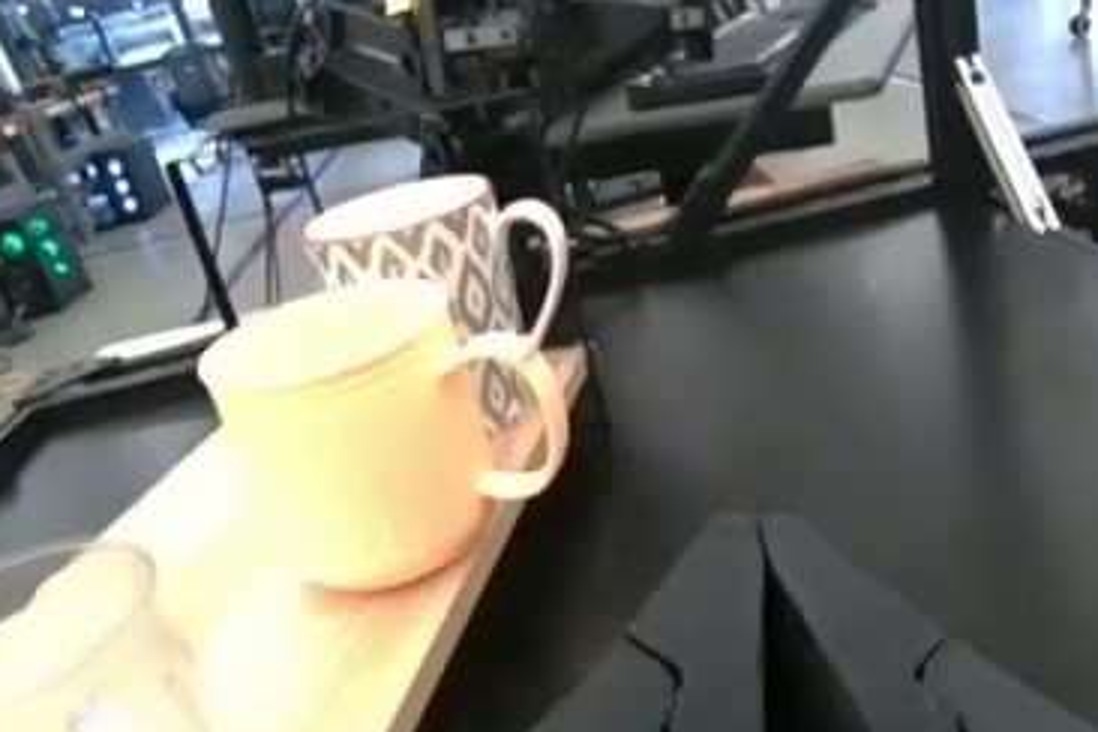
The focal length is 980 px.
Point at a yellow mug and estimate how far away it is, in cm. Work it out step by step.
Position in the image: (337, 376)
Opposite edges: (250, 480), (547, 364)
Apparent span = sqrt((547 - 250)^2 + (480 - 364)^2) = 319 px
Real span ≈ 10.6 cm
Distance from the camera = focal length * real span / apparent span = 980 * 10.6 / 319 = 32.6 cm
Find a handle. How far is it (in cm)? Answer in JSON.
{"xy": [496, 346], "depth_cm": 31.9}
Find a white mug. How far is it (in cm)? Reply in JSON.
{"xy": [424, 232], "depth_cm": 39.4}
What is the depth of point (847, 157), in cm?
96.4
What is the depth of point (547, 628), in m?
0.38
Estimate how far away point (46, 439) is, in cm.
68.4
